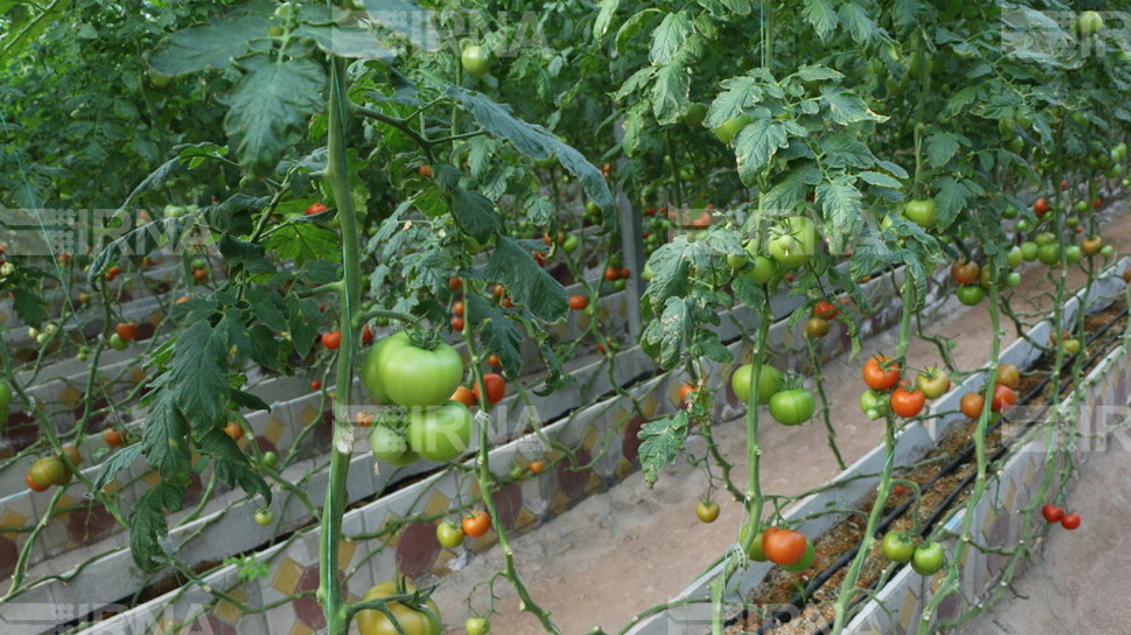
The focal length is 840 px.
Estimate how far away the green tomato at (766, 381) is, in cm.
201.5
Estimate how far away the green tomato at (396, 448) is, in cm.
100.7
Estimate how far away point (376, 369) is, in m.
0.93
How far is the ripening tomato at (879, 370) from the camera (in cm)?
230.3
